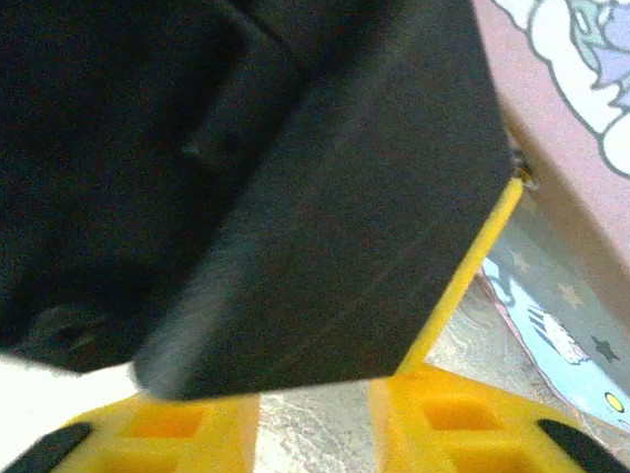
shift to point the jaws at the big black housing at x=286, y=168: 0.4 cm left, 5.6 cm up
